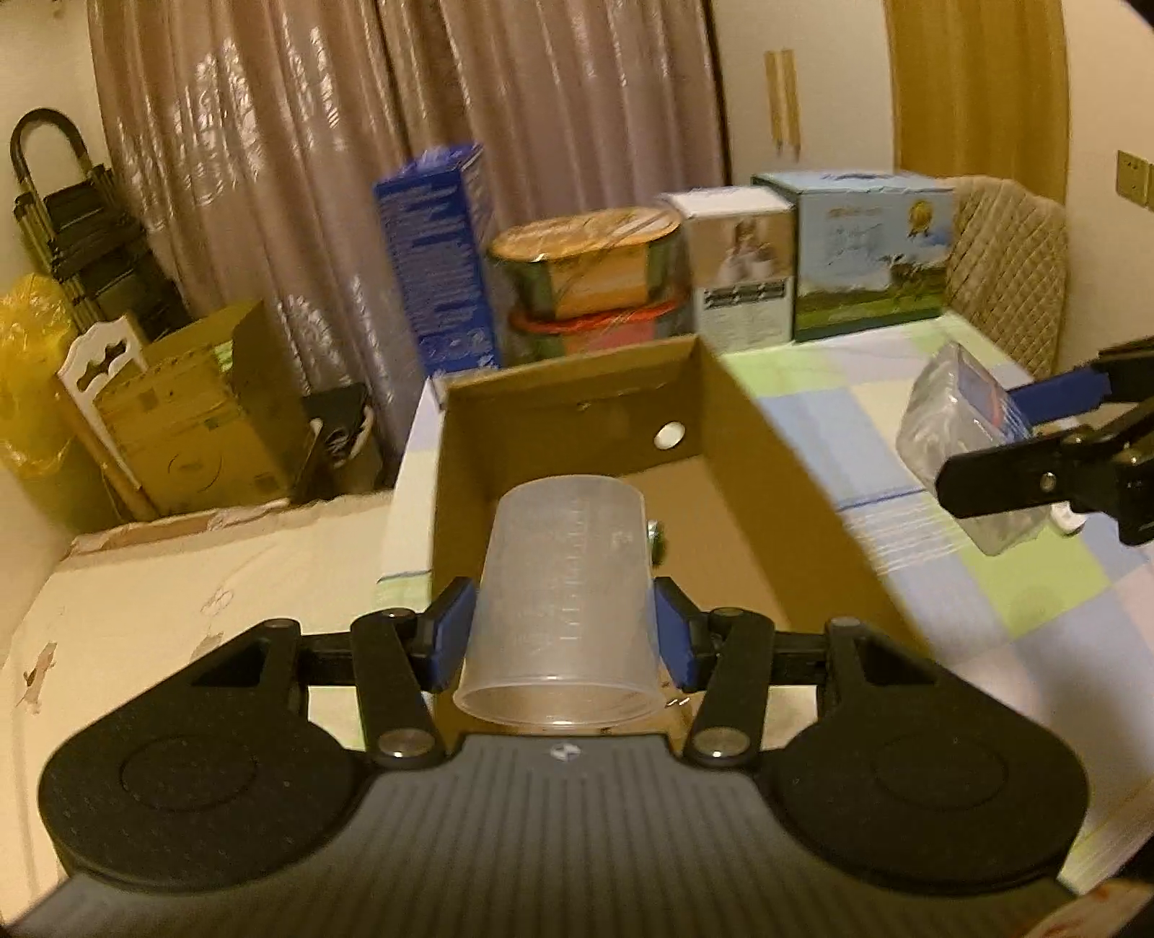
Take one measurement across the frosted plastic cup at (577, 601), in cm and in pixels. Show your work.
Physical span ≈ 4.5 cm
Edges: (477, 601), (653, 601)
Apparent span = 653 - 477 = 176 px
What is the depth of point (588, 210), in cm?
142.5
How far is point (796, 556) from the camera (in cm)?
31.4
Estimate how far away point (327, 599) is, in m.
0.777
